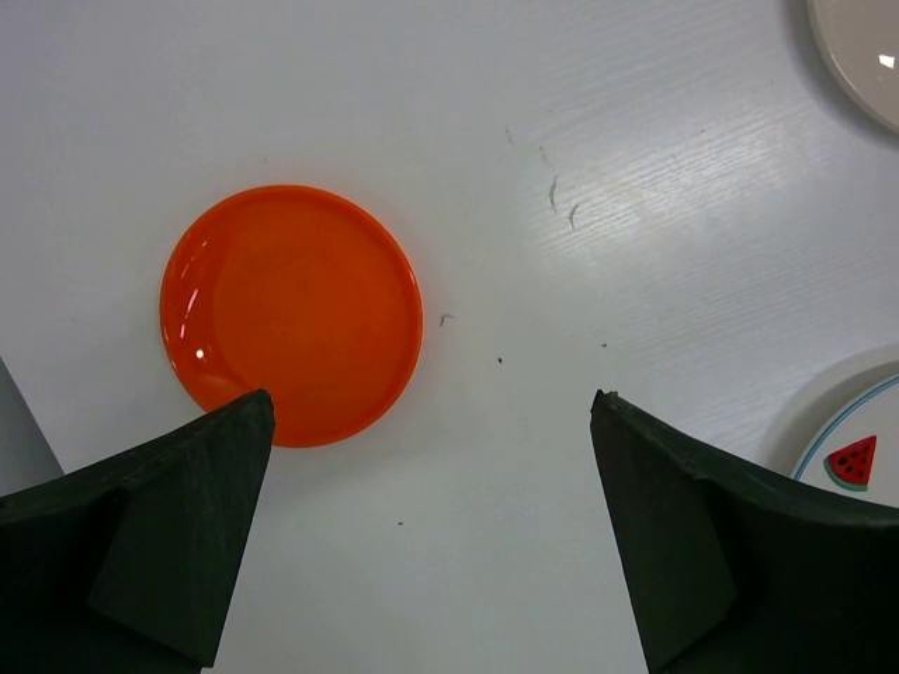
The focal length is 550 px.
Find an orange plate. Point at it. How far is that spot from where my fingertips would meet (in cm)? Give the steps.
Where the fingertips would meet: at (429, 406), depth ≈ 14.9 cm
Orange plate: at (291, 301), depth ≈ 32.0 cm
Forward = object depth − fingertip depth = 32.0 − 14.9 = 17.1 cm
Right of the fingertips ≈ -8.8 cm
Down from the fingertips ≈ -4.0 cm
Distance = √(forward² + right² + down²) = √(17.1² + (-8.8)² + (-4.0)²) = 19.6 cm
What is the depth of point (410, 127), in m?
0.312
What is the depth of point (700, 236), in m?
0.320
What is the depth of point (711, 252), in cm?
32.1
